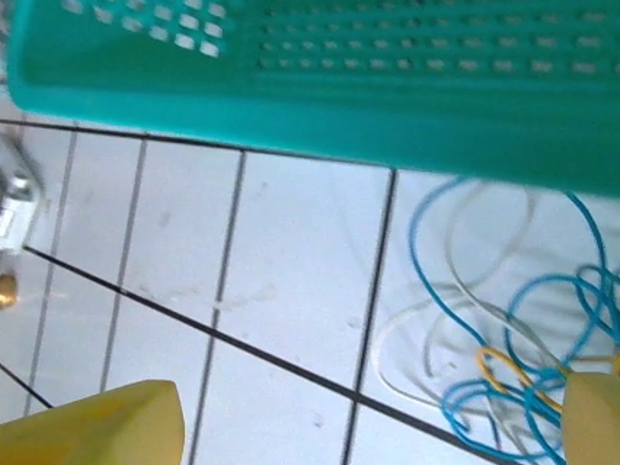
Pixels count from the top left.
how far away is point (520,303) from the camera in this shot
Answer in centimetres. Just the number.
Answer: 20.2
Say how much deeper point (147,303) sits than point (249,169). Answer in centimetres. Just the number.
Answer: 5.5
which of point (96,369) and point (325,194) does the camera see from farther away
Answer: point (96,369)
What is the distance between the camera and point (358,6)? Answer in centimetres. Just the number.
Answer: 26.2
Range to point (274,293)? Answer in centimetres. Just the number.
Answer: 28.7
